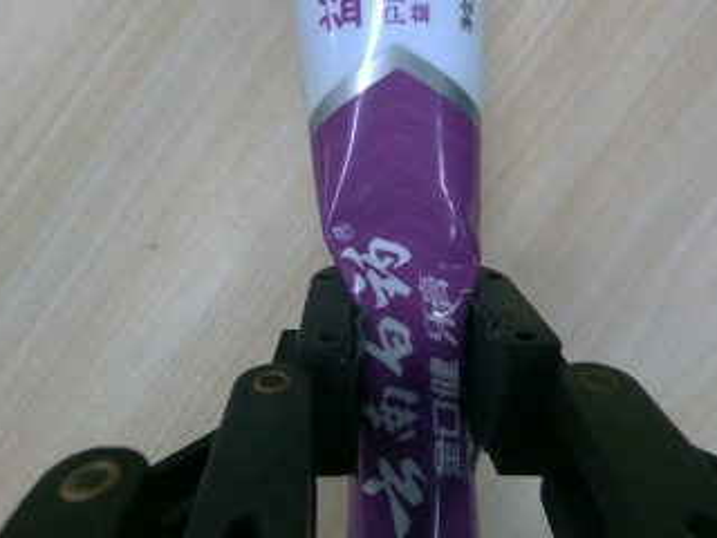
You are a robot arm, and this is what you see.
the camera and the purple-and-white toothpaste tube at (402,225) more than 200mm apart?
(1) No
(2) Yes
(1)
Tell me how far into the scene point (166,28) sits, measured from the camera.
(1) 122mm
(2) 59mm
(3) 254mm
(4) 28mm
(1)
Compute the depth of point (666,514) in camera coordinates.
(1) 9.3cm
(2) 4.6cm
(2)
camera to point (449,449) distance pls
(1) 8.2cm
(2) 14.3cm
(1)
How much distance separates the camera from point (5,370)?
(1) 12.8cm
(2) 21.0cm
(1)
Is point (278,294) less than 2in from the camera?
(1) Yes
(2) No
(2)
